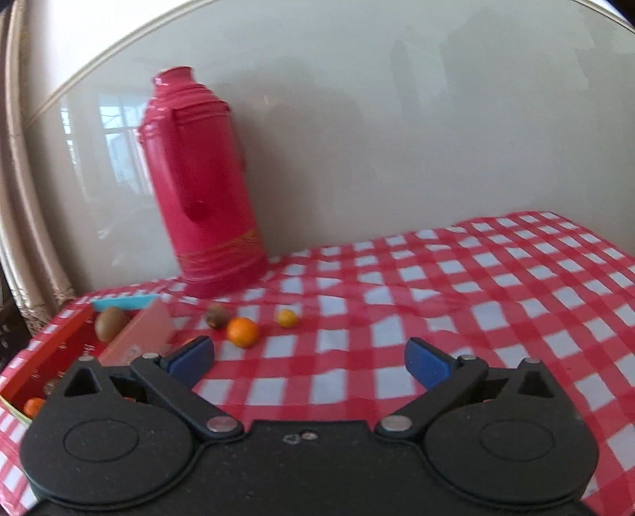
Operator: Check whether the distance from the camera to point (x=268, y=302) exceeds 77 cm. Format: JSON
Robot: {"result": false}
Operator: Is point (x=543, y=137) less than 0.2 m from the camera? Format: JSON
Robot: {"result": false}
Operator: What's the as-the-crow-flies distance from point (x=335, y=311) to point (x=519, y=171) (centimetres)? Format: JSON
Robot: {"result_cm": 45.8}
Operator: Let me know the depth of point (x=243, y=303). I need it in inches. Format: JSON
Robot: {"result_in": 15.5}
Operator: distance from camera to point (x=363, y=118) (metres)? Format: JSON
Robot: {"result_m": 0.448}
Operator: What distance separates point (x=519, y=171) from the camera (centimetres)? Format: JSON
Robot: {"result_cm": 44.4}
